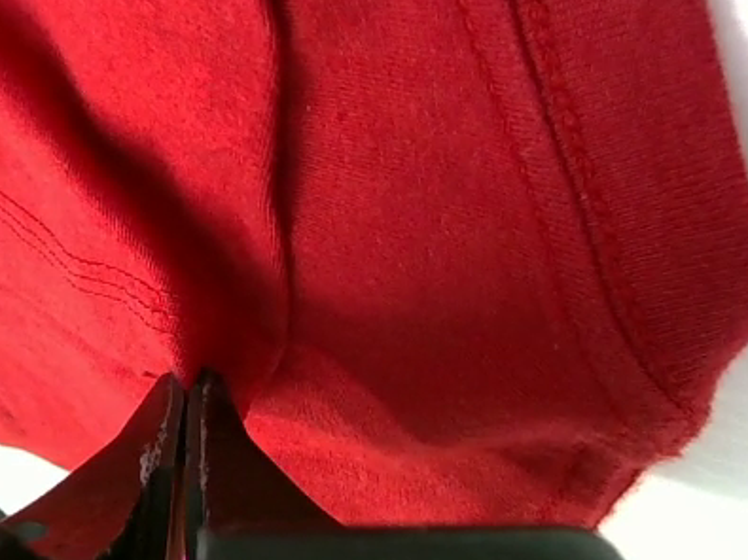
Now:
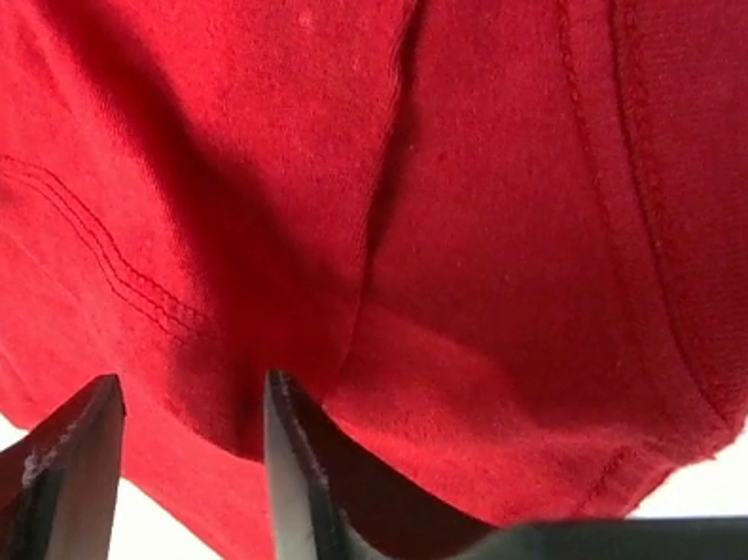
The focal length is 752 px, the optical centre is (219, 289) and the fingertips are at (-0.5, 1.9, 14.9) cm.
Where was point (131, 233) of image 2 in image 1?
[67, 225]
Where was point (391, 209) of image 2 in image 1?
[298, 181]
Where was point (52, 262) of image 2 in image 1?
[2, 267]
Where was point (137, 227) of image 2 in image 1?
[71, 219]
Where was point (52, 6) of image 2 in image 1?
out of view
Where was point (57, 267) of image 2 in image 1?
[9, 272]
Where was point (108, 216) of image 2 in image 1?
[41, 211]
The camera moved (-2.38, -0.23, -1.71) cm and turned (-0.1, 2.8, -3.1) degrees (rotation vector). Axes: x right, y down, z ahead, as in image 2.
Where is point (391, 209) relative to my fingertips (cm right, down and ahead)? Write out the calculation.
Same point in image 1: (298, 181)
Lens distortion: small
With the camera's turn undone = (298, 181) rotated by (0.1, -2.8, 3.1) degrees = (267, 184)
Disparity in x = 267 - 391 = -124 px
Pixels from centre = 267 - 219 = 48 px
Depth = (focal length * move right - pixels from centre * move ahead) / disparity = (752 * (-2.38) - 48 * (-1.71)) / (-124) = (-1789.76 - (-82.08)) / (-124) = -1707.68 / (-124) = 13.8 cm
Right of the camera = (x - centre x) * depth / focal length = (391 - 219) * 13.8 / 752 = 3.2 cm
Down from the camera = (y - centre y) * depth / focal length = (209 - 289) * 13.8 / 752 = -1.5 cm
Offset = (right, down, depth) - fingertips = (3.2, -1.5, 13.8) - (-0.5, 1.9, 14.9) = (3.7, -3.4, -1.1) cm
Would closing now pinch that exact spot? no
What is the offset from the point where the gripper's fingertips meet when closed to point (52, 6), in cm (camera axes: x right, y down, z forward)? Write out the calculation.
Same point in image 1: out of view, so can't triangulate
Estimated depth ≈ 15.8 cm
Right of the camera = (x - centre x) * depth / focal length = (52 - 219) * 15.8 / 752 = -3.5 cm
Down from the camera = (y - centre y) * depth / focal length = (6 - 289) * 15.8 / 752 = -5.9 cm
Offset = (right, down, depth) - fingertips = (-3.5, -5.9, 15.8) - (-0.5, 1.9, 14.9) = (-3.0, -7.8, 0.9) cm
Would closing now pinch that exact spot? no
